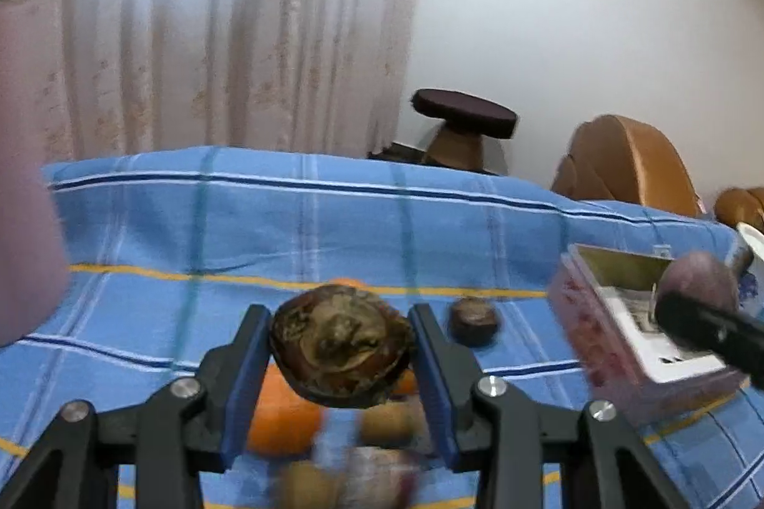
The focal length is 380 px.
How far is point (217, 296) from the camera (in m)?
0.243
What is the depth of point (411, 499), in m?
0.121
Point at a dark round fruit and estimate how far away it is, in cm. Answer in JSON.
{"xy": [340, 344], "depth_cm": 10.1}
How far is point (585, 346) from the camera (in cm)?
21.7
